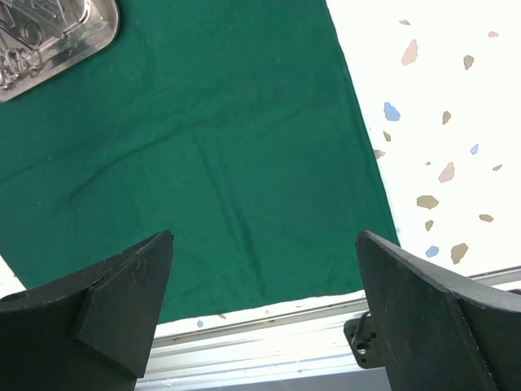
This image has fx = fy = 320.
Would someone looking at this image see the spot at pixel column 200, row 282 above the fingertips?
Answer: No.
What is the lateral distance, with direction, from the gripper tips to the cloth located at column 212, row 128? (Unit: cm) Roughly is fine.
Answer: I'd say 6 centimetres left.
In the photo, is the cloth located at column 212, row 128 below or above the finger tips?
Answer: The cloth located at column 212, row 128 appears above the finger tips in the photo.
